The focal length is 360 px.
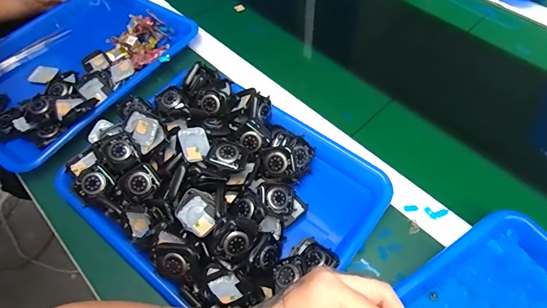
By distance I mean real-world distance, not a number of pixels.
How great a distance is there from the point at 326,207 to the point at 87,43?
1.745 feet

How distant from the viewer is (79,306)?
32.6cm

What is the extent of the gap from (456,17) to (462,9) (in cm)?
1.9

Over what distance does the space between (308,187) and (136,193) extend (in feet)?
0.645

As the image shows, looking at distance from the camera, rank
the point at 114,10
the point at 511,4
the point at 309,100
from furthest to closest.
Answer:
the point at 309,100, the point at 114,10, the point at 511,4

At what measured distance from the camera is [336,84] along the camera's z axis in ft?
3.113

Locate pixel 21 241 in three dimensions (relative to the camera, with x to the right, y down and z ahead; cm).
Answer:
(-81.7, 28.3, 116.7)

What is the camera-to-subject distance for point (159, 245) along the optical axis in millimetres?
350

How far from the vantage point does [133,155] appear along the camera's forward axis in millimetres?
407

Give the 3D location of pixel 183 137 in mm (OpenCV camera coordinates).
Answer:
(-99, -18, 392)

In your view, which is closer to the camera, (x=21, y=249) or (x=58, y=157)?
(x=58, y=157)

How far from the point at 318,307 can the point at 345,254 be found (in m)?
0.129

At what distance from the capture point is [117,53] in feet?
1.801

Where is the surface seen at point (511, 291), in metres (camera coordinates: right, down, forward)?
(0.236, 0.137, 0.349)

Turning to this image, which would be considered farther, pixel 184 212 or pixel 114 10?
pixel 114 10

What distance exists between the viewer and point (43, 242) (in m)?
1.151

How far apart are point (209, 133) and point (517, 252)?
0.355 metres

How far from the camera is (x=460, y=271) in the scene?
0.362 meters

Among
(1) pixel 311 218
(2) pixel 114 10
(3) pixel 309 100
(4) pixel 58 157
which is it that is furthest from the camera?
(3) pixel 309 100

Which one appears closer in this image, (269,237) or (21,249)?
(269,237)

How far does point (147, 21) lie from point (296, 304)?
0.518 m

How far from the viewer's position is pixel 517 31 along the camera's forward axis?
57.8cm

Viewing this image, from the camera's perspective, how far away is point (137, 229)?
1.273ft
